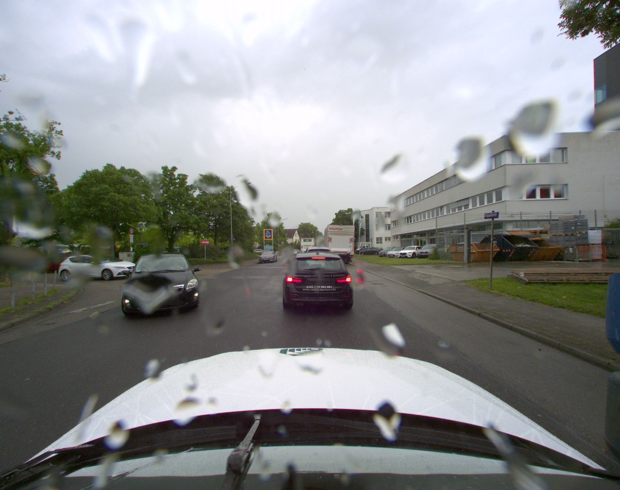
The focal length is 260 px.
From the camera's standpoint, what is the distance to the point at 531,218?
90.2 ft

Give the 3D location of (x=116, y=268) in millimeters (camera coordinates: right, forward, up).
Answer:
(-10812, 14184, -1285)

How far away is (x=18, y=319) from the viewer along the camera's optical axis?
586 cm

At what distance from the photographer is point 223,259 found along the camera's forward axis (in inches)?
1120

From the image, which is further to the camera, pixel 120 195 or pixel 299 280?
pixel 120 195

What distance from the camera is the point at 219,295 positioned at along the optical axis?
28.6 ft

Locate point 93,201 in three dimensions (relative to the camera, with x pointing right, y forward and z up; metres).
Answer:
(-15.91, 18.67, 3.15)

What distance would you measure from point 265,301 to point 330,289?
2440 mm

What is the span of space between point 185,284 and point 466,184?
37169 millimetres

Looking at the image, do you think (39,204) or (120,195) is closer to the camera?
(120,195)

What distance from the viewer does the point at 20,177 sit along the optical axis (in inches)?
474

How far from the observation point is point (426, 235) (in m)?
46.0

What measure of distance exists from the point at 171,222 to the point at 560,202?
38.6 metres

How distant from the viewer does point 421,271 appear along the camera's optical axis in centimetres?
1596

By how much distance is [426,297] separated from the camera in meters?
8.87

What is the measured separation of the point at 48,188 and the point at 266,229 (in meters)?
39.0

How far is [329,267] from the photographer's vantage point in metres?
6.82

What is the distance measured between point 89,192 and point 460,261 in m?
28.9

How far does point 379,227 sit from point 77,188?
6978 centimetres

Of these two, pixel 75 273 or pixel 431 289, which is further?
pixel 75 273

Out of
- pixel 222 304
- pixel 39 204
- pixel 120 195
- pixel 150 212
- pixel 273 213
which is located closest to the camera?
pixel 222 304

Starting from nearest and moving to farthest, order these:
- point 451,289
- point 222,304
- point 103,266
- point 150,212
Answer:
point 222,304 < point 451,289 < point 103,266 < point 150,212

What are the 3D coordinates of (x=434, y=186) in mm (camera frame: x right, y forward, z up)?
(20213, 44420, 9388)
